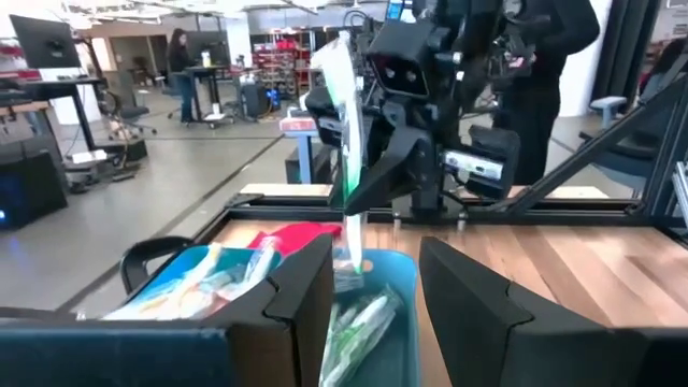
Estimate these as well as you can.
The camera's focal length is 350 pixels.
the spot at pixel (85, 201) or the spot at pixel (630, 48) in front = spot at pixel (85, 201)
farther item, the spot at pixel (469, 309) vs the spot at pixel (651, 269) = spot at pixel (651, 269)
the spot at pixel (469, 309) / the spot at pixel (651, 269) distance (meters) = 0.56
the spot at pixel (567, 260) depth (meters) = 0.50
the spot at pixel (216, 52) distance from viewpoint (meters) = 4.97
camera depth of the spot at pixel (257, 75) (meters) = 5.26
Distance (the spot at pixel (257, 75), the spot at pixel (85, 201)) (meters) = 3.02
